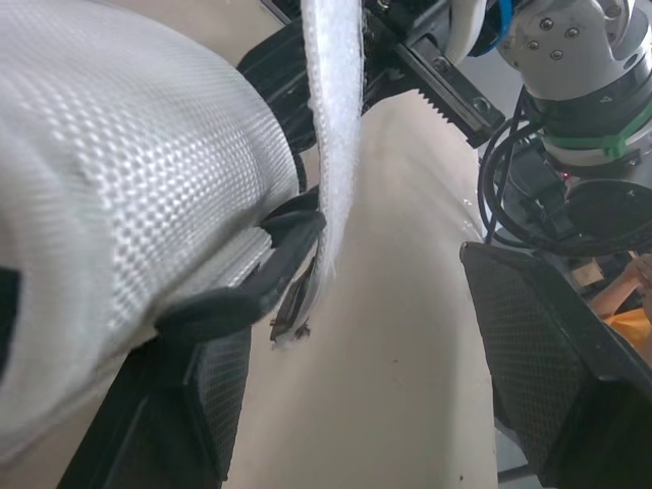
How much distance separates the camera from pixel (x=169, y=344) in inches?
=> 2.4
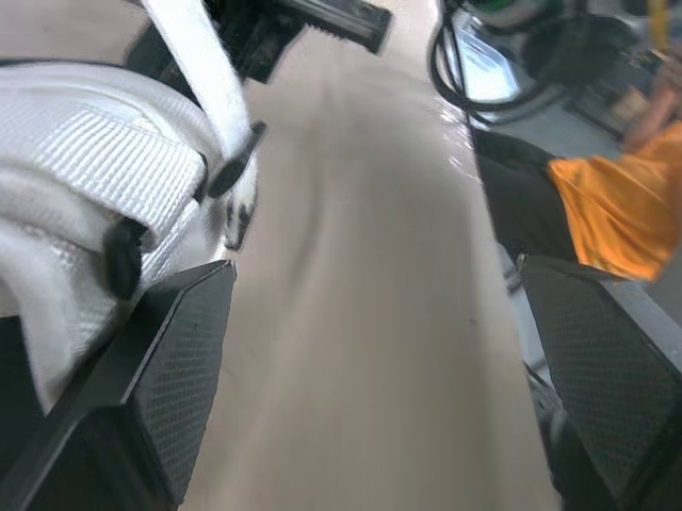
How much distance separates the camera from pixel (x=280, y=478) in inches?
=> 4.8
